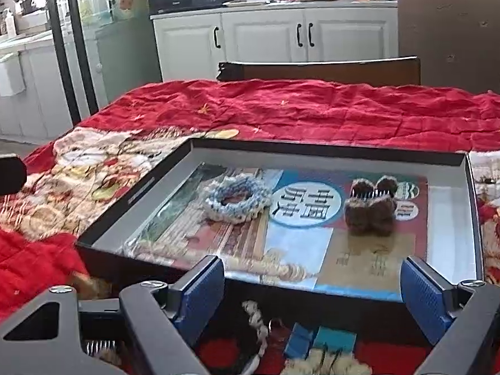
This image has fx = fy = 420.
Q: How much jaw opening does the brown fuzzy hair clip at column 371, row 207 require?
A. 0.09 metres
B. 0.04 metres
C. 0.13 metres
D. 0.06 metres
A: B.
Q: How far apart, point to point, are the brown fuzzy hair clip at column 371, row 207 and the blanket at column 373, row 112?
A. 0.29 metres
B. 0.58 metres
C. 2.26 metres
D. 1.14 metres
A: A.
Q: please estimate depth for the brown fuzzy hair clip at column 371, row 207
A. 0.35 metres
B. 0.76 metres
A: A.
